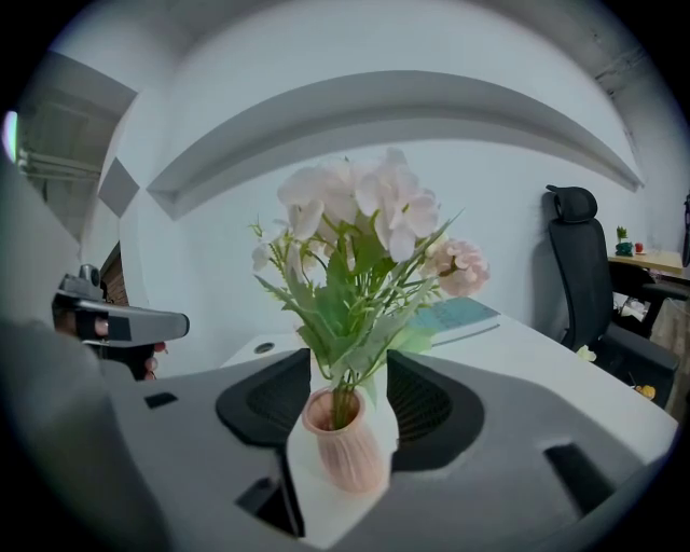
- Which is more close to camera, point column 455, row 355 or point column 479, row 164?
- point column 455, row 355
- Point column 239, row 175 is it farther from camera than point column 411, row 145?
- yep
- What's the distance from my viewpoint to point column 468, row 154? A rough figure will do. Don't use digits.
- forty-two centimetres
- Say the depth of point column 286, row 331. A rough figure will do. Don't use digits.
- fifty-six centimetres
- How far is point column 398, row 145 from me, looking through this camera? A rough figure will do. Don't use digits.
- forty-five centimetres
- how far apart point column 398, row 145 and point column 411, row 145
A rough figure will do. Don't use digits.
- four centimetres
